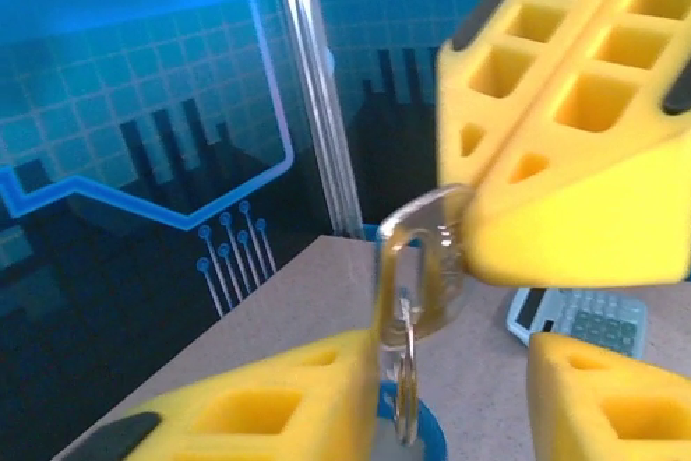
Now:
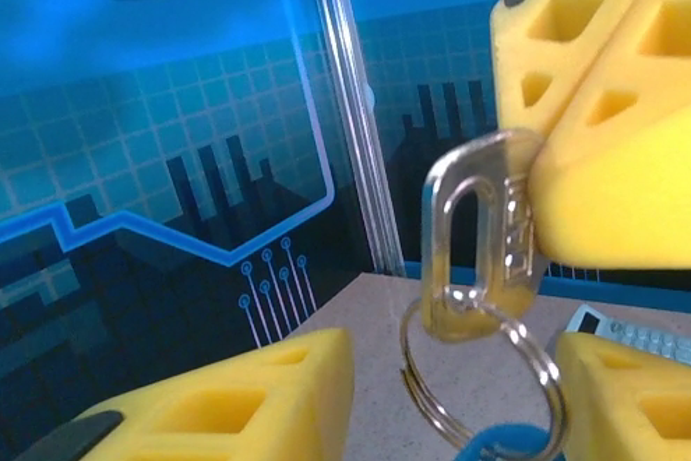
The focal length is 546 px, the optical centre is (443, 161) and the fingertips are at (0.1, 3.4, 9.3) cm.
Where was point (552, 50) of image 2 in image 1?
[487, 104]
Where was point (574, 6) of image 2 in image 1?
[509, 61]
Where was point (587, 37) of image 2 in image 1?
[516, 96]
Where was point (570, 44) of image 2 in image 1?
[502, 100]
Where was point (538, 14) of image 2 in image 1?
[478, 64]
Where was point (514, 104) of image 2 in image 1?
[453, 151]
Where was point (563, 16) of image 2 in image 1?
[499, 67]
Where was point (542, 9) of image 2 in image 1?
[482, 59]
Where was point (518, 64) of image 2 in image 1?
[459, 114]
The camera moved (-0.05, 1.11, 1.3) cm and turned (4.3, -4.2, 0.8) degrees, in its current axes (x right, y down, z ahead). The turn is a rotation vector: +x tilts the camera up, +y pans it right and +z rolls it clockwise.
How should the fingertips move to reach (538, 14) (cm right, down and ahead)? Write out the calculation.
In image 1: (478, 64)
Lens distortion: small
Without the rotation = (478, 64) rotated by (-4.3, 4.2, -0.8) degrees = (517, 105)
Shift in y = 105 − 14 = 91 px
Pixels from centre = 105 − 161 = -56 px
Depth = (focal length × move down − pixels from centre × move ahead) / shift = (546 × 1.11 − (-56) × 1.3) / 91 = (606.06 − (-72.8)) / 91 = 678.86 / 91 = 7.5 cm
Right of the camera = (x − centre x) × depth / focal length = (538 − 443) × 7.5 / 546 = 1.3 cm
Down from the camera = (y − centre y) × depth / focal length = (14 − 161) × 7.5 / 546 = -2.0 cm
From the fingertips = (right, down, depth) − fingertips = (1.3, -2.0, 7.5) − (0.1, 3.4, 9.3) = (1.2, -5.4, -1.8) cm
Between the fingers? no
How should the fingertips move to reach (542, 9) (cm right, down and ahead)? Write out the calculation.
In image 1: (482, 59)
Lens distortion: small
Without the rotation = (482, 59) rotated by (-4.3, 4.2, -0.8) degrees = (521, 99)
Shift in y = 99 − 9 = 90 px
Pixels from centre = 99 − 161 = -62 px
Depth = (focal length × move down − pixels from centre × move ahead) / shift = (546 × 1.11 − (-62) × 1.3) / 90 = (606.06 − (-80.6)) / 90 = 686.66 / 90 = 7.6 cm
Right of the camera = (x − centre x) × depth / focal length = (542 − 443) × 7.6 / 546 = 1.4 cm
Down from the camera = (y − centre y) × depth / focal length = (9 − 161) × 7.6 / 546 = -2.1 cm
From the fingertips = (right, down, depth) − fingertips = (1.4, -2.1, 7.6) − (0.1, 3.4, 9.3) = (1.3, -5.5, -1.7) cm
Between the fingers? no
